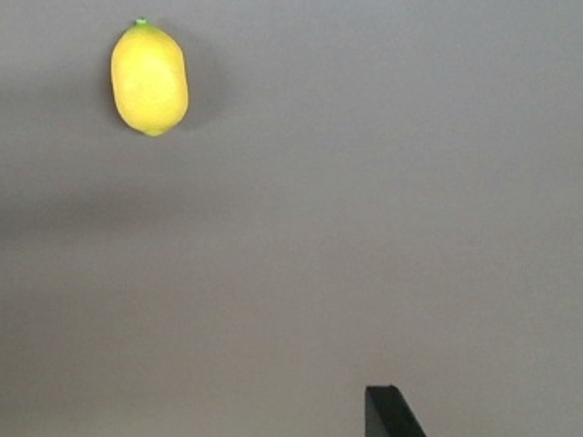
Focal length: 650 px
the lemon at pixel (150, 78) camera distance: 49 cm
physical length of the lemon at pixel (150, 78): 9 cm
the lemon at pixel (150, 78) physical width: 6 cm
